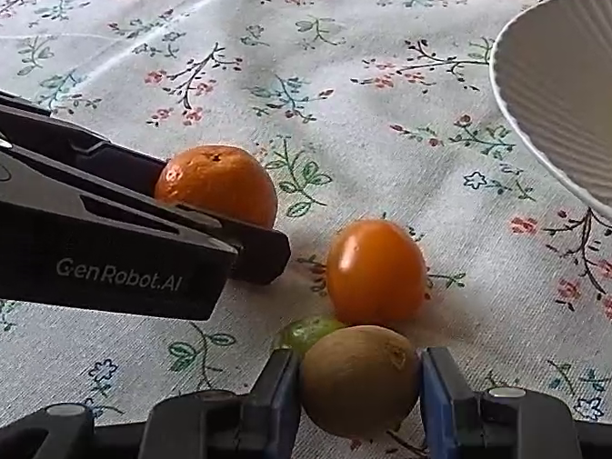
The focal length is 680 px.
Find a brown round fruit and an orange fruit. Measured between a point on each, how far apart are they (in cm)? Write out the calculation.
Brown round fruit: at (361, 375), depth ≈ 13.0 cm
Orange fruit: at (219, 178), depth ≈ 21.0 cm
Gap across the image ≈ 6.1 cm
Depth gap = 21.0 - 13.0 = 8.0 cm
Total distance = √(gap across the image² + depth gap²) = √(6.1² + 8.0²) = 10.1 cm
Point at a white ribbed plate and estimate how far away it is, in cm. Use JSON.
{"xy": [578, 64], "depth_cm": 29.0}
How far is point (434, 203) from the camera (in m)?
0.257
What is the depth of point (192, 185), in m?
0.208
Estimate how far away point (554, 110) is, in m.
0.259
